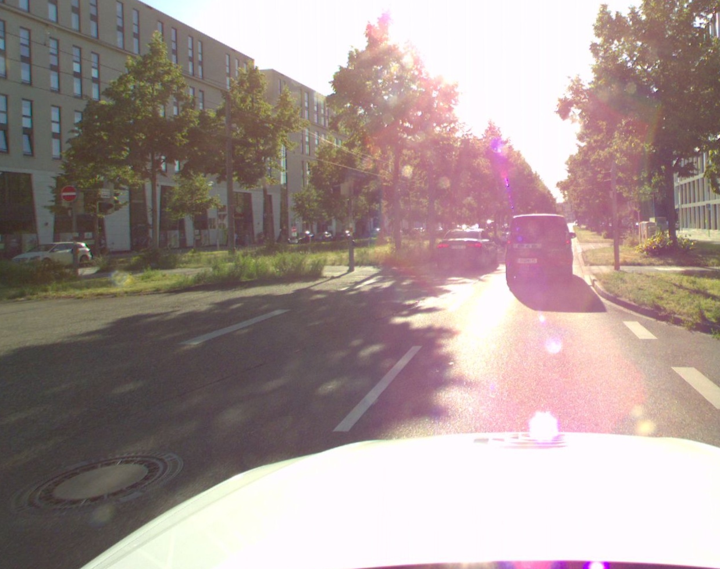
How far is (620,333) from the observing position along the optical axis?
7302 millimetres

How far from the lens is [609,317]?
8643 millimetres

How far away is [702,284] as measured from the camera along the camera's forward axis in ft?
34.8

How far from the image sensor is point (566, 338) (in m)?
7.20

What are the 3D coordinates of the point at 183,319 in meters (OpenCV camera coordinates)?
(-2.70, 0.52, 10.54)

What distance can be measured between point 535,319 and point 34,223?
175 feet

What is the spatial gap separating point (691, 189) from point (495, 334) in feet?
236

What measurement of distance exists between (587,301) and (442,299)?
9.58 ft

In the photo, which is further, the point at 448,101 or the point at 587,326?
the point at 448,101

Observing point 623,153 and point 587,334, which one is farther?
point 623,153

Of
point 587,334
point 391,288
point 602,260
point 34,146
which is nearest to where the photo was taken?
point 587,334

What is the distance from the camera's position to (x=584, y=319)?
27.8 feet

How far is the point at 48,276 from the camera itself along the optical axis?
796 inches

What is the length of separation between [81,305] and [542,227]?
390 inches

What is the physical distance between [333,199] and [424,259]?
23389 mm

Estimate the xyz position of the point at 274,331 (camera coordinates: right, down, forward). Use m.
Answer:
(-1.11, 0.64, 9.00)

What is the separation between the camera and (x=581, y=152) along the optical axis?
56513mm

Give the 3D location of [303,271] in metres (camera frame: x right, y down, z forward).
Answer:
(-1.42, -0.42, 17.49)

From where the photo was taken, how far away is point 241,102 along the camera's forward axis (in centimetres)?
3542

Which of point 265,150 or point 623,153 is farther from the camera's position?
point 265,150

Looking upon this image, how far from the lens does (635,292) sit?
1054 cm

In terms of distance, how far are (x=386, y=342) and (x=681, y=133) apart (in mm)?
14178

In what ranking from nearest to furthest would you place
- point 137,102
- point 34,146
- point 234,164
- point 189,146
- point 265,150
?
point 137,102
point 189,146
point 234,164
point 265,150
point 34,146
